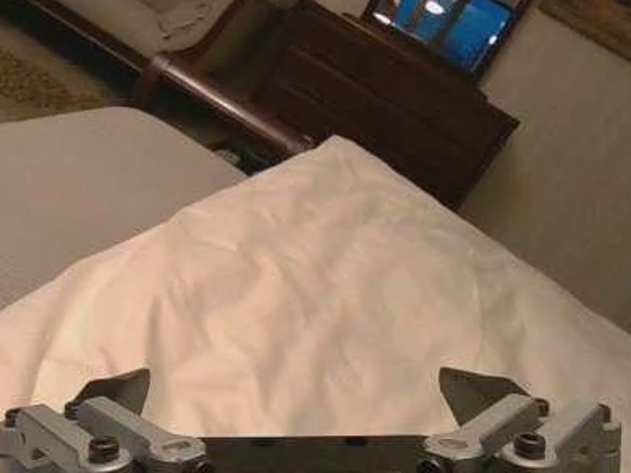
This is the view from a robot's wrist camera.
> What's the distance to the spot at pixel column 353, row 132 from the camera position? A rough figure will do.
301 centimetres
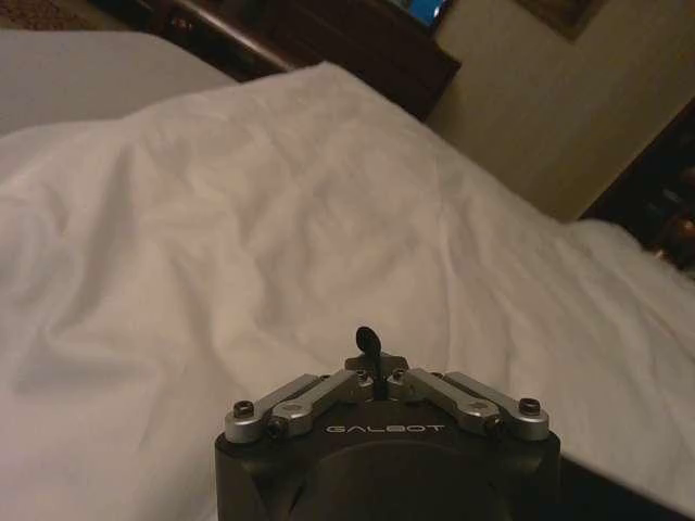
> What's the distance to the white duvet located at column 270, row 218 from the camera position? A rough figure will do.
39 centimetres
